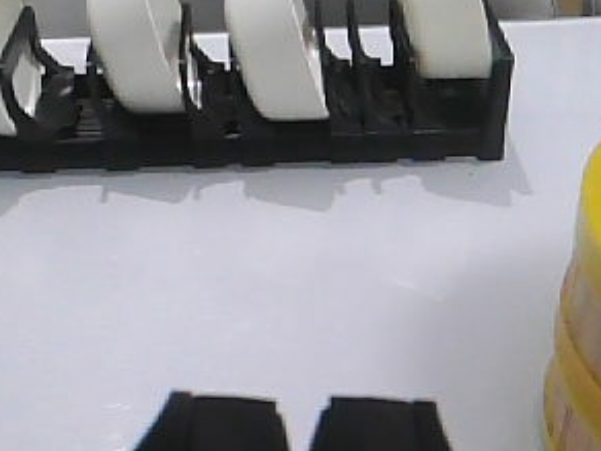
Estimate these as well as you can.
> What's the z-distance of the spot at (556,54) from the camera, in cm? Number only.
84.1
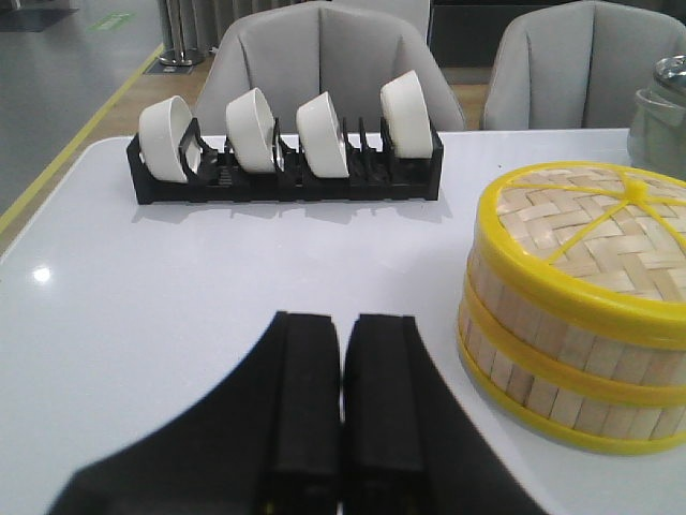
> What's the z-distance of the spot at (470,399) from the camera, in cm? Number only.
44.4
